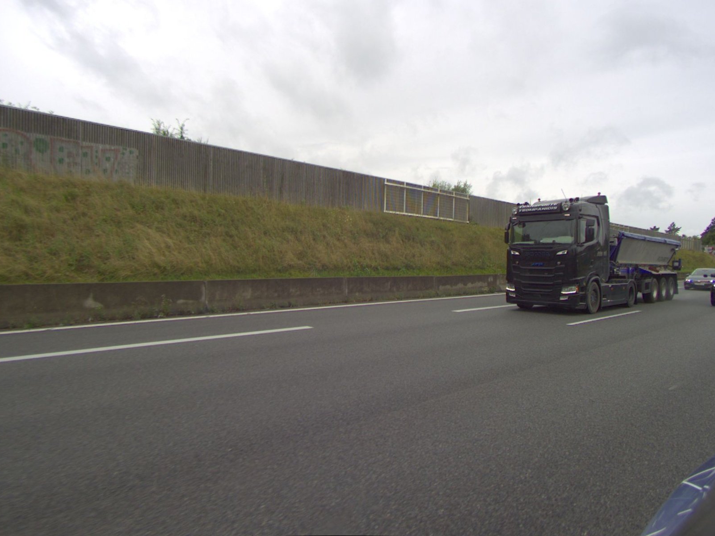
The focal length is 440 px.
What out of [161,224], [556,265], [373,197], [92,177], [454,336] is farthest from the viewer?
[373,197]

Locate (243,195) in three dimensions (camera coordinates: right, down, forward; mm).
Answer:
(-6002, -3679, 23084)

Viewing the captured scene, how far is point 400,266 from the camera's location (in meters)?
24.3

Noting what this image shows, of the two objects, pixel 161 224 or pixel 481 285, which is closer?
pixel 161 224

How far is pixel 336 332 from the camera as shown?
978 centimetres

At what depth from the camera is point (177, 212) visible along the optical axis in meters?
18.6

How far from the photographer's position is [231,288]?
46.3 ft

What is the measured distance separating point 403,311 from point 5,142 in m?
16.9

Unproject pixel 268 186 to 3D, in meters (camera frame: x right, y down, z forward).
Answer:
(-5.10, -4.46, 25.18)

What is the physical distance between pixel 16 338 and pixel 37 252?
6082 millimetres

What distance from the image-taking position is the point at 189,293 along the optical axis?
1306cm

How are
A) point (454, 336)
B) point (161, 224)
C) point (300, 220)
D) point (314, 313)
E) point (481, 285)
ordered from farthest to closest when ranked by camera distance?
point (481, 285), point (300, 220), point (161, 224), point (314, 313), point (454, 336)

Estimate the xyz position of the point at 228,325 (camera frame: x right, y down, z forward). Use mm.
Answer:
(-3067, 1329, 10456)

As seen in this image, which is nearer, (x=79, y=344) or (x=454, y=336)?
(x=79, y=344)

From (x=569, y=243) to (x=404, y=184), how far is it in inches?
761

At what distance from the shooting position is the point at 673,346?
8.48 m

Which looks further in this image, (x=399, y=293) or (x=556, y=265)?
(x=399, y=293)

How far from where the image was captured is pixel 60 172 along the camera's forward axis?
18.2m

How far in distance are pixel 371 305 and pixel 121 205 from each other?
10.5m

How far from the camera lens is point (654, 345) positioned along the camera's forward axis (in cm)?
850

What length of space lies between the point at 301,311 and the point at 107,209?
344 inches

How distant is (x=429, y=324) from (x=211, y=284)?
6855 millimetres

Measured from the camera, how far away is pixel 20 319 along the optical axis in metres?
9.98
